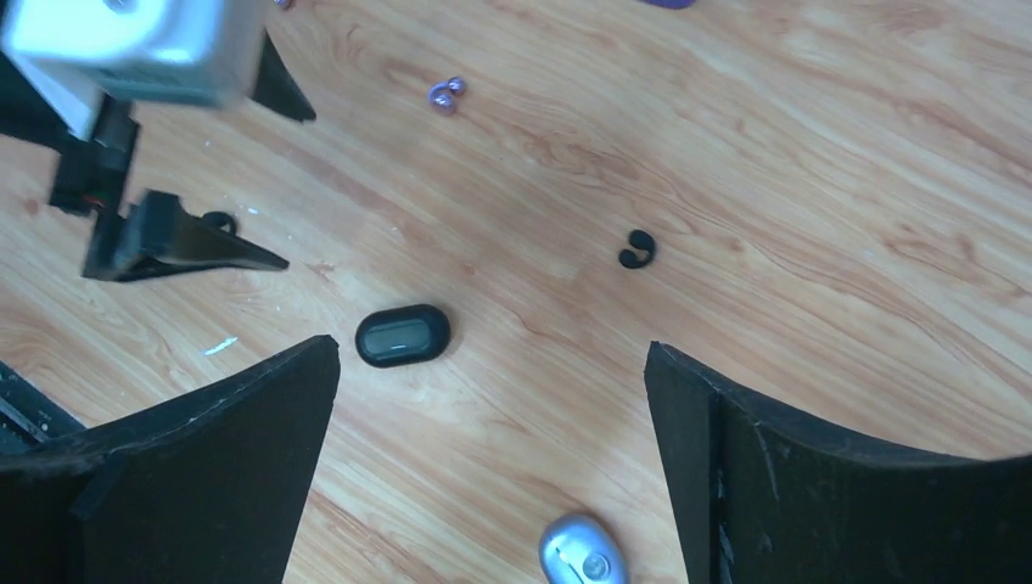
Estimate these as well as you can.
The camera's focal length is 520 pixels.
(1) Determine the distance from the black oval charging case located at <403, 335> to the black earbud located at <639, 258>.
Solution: Approx. 0.168 m
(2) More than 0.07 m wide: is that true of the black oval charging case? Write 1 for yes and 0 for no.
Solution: 0
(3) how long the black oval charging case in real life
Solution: Approx. 0.065 m
